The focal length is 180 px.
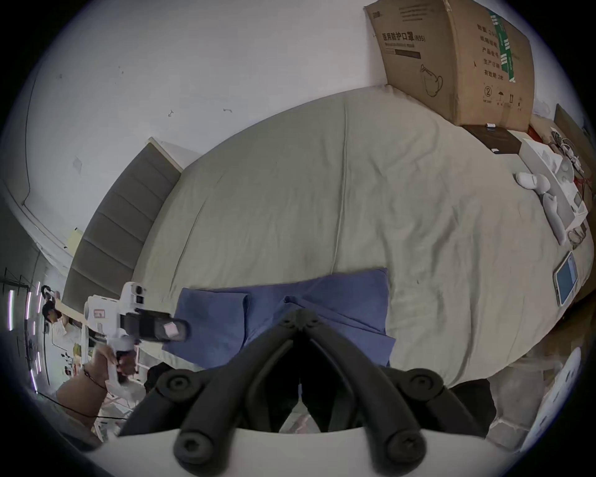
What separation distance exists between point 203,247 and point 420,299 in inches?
20.05

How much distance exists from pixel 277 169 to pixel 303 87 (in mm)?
672

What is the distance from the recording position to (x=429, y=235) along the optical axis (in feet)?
0.784

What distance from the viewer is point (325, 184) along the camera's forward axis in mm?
383

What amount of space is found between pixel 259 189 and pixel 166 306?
44.7cm

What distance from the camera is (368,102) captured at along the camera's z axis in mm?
552

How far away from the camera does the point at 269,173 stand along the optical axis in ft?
1.640

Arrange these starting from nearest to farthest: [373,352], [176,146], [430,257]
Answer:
[373,352] < [430,257] < [176,146]

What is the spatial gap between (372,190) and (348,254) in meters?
0.145

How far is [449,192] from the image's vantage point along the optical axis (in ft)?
0.837

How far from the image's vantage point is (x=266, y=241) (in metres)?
0.365

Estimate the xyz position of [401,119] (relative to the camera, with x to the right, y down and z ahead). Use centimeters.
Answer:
(33.6, -38.9, 42.1)

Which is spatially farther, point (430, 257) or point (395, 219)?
point (395, 219)

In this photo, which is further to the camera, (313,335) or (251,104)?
(251,104)

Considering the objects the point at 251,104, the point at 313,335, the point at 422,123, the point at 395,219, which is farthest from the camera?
the point at 251,104

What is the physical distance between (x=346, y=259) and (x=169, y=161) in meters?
1.385

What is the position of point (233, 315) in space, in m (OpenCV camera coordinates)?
(-0.121, 0.142, 0.296)

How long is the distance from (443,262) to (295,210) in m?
0.299

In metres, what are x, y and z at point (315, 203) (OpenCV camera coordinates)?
(0.037, -0.075, 0.366)

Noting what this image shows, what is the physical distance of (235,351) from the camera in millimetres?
256

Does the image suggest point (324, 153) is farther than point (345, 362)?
Yes

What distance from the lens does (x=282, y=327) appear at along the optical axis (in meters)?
0.086

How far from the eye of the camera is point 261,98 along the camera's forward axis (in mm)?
780
